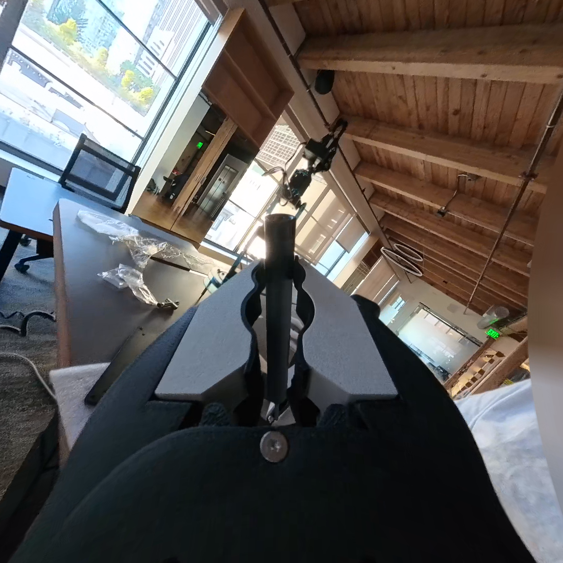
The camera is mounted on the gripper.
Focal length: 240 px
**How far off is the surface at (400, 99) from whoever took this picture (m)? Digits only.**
2.96

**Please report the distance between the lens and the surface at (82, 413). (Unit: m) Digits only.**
0.20

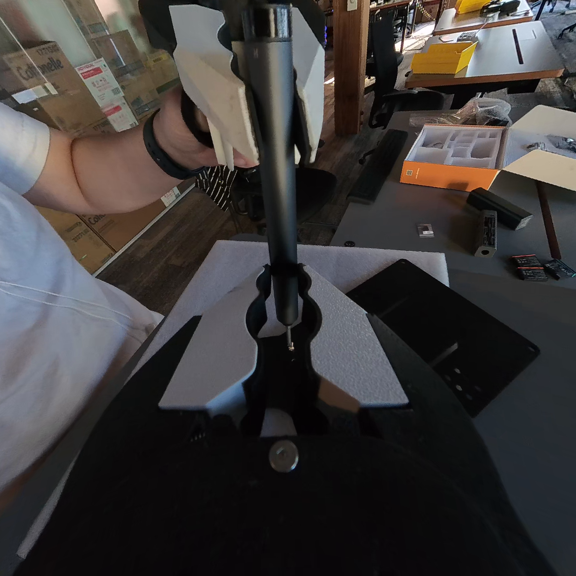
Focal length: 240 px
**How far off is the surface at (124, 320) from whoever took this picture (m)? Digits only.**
0.29

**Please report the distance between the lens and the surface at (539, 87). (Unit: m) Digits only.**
2.90

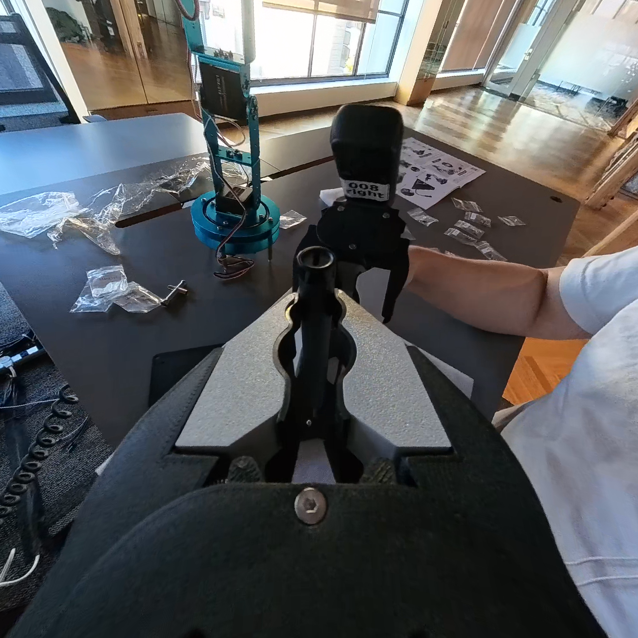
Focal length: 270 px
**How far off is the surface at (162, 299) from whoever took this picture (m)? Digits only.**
0.36

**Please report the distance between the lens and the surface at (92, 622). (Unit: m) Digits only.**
0.04

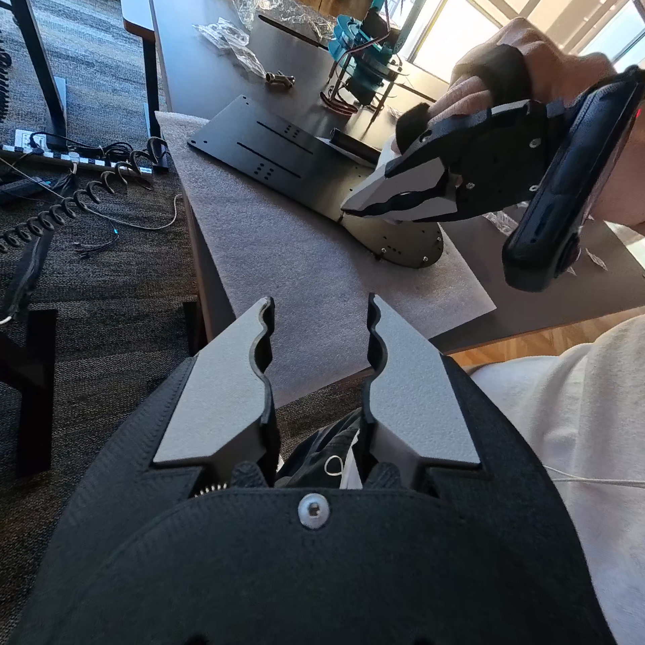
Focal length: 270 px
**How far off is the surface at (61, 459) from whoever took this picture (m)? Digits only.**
0.86

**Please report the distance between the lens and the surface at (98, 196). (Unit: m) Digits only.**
1.32

